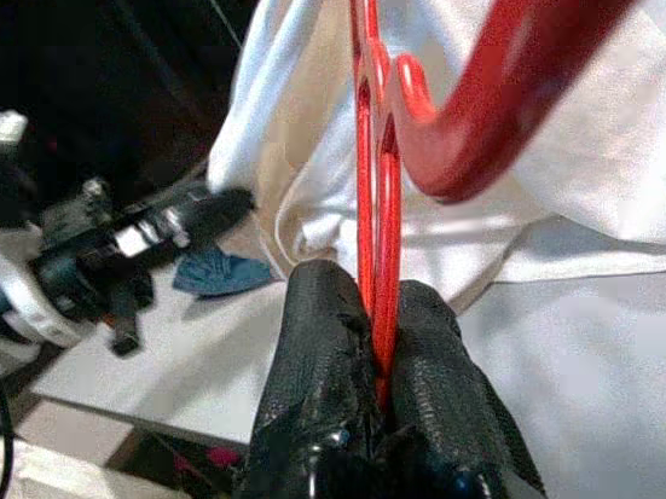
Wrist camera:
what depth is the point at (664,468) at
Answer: Approx. 15.6 cm.
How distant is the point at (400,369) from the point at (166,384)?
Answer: Approx. 40.2 cm.
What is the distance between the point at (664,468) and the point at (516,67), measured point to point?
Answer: Approx. 16.9 cm.
